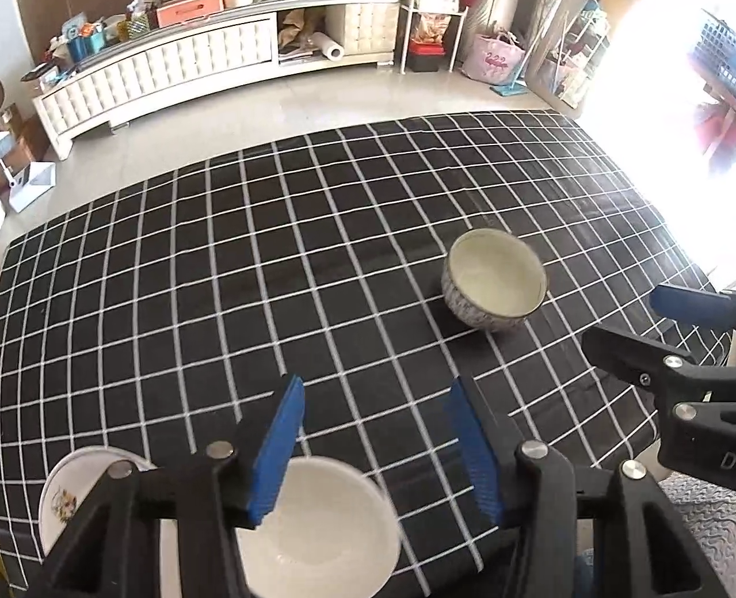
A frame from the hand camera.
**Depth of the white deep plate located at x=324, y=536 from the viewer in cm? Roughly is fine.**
24

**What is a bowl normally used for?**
It is used for holding food such as soup, rice or cereal.

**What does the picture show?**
Black gripper fingers with blue pads reach over a black cloth with white grid lines, where several bowls or dishes sit, with a long white cabinet in the background.

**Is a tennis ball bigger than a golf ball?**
Yes, it's bigger.

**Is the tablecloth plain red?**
No, it isn't.

